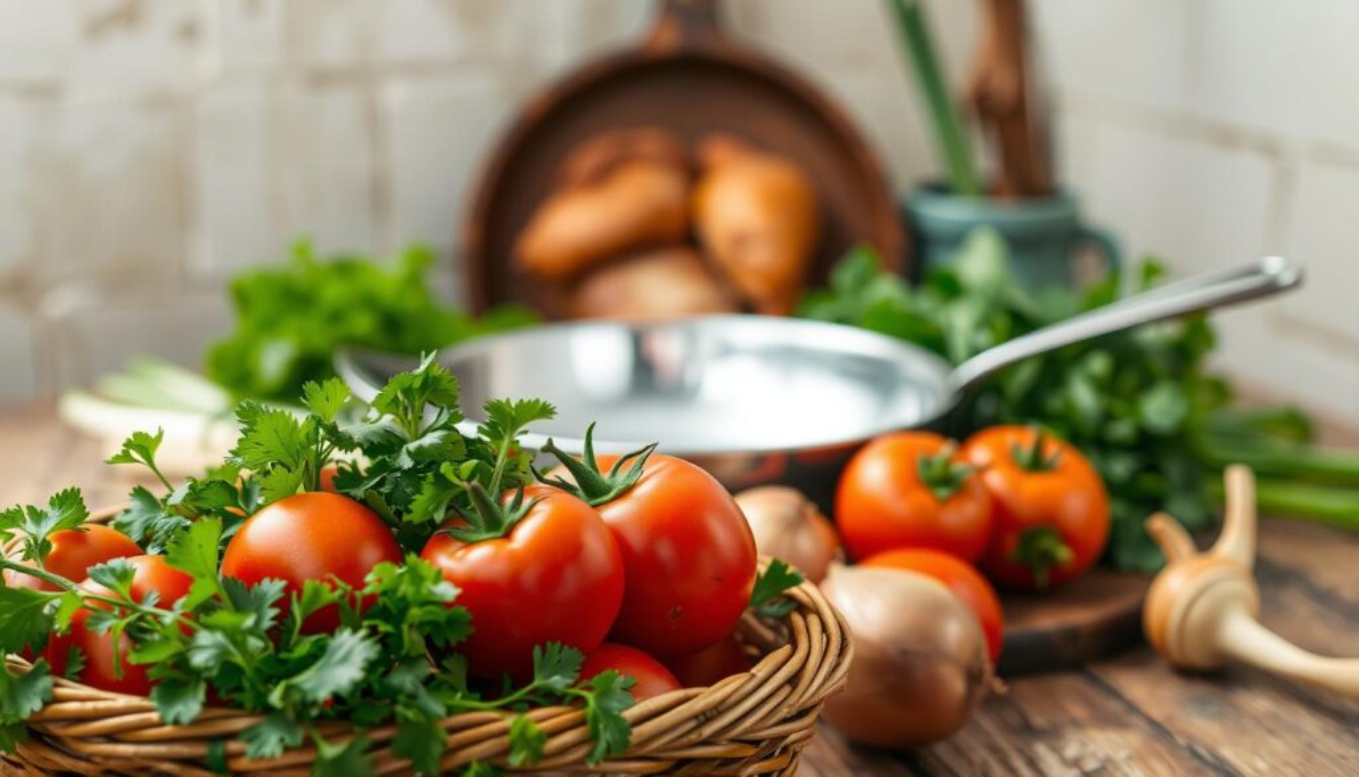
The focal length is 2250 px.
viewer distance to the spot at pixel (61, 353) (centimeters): 131.4
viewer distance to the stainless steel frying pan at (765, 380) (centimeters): 111.2
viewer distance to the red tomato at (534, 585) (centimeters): 70.6
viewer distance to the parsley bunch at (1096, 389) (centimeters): 103.0
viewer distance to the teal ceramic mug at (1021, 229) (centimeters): 126.6
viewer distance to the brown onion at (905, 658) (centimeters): 81.6
